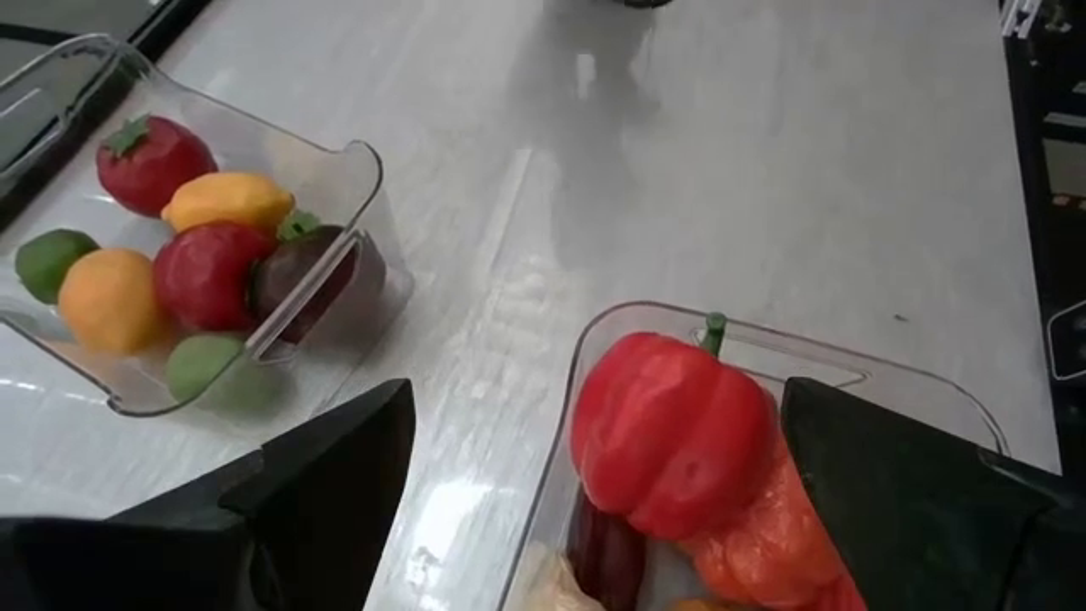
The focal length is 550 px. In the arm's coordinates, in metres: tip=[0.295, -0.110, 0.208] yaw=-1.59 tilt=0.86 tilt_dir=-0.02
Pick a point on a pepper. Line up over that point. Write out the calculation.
Pepper: pixel (672, 413)
Going straight down, the gripper lands at: (569, 538)
Gap right in the picture ≈ 0.035 m
Gap up in the picture ≈ 0.030 m
Picture right, in the arm's axes = (cos(yaw), sin(yaw)) = (cos(-1.59), sin(-1.59)) = (-0.019, -1.000)
Picture up, in the arm's axes = (-sin(yaw), cos(yaw)) = (1.000, -0.019)
Move = gap right * picture right + gap up * picture up = 0.035 * (-0.019, -1.000) + 0.030 * (1.000, -0.019) = (0.029, -0.036) m
New position = tip + move = (0.295, -0.110) + (0.029, -0.036) = (0.324, -0.146) m
Length of the move = sqrt(0.029^2 + (-0.036)^2) = 0.046 m
Lined up already (within 0.02 m)? 0.046 >= 0.02, so no
